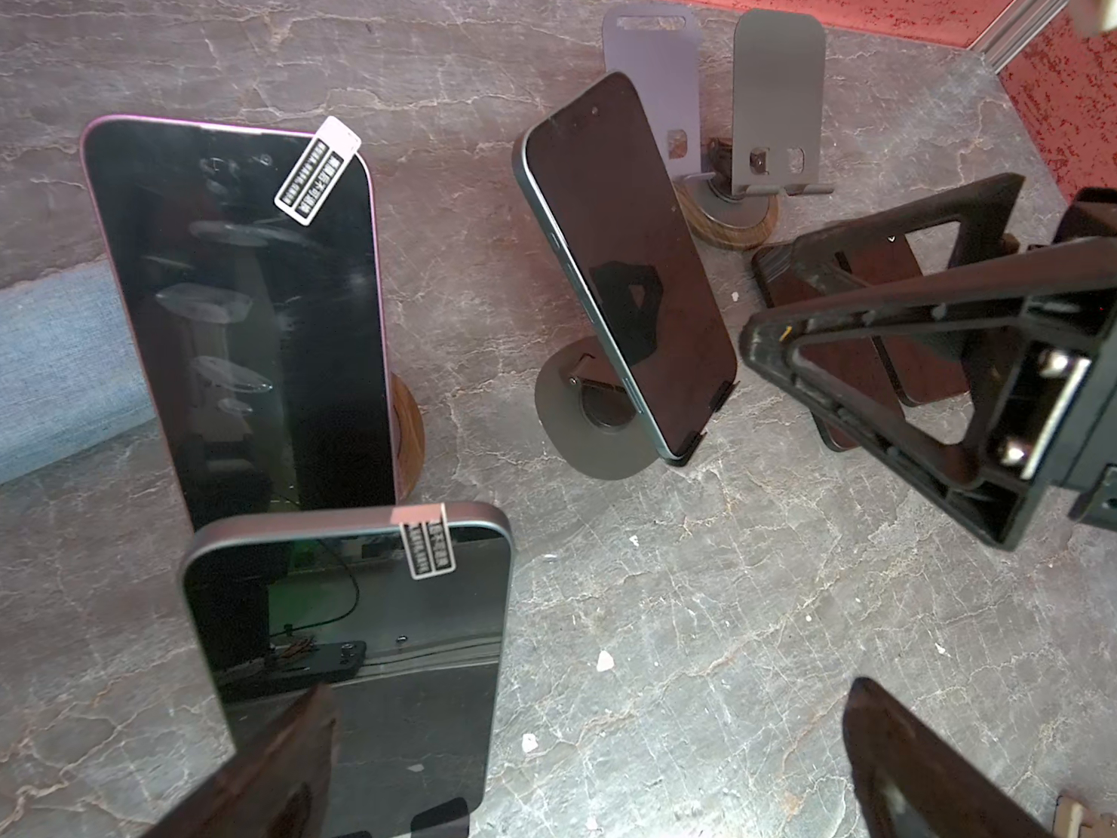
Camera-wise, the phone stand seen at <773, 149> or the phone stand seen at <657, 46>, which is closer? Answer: the phone stand seen at <657, 46>
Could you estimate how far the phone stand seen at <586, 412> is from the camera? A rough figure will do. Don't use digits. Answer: two hundred ninety-six millimetres
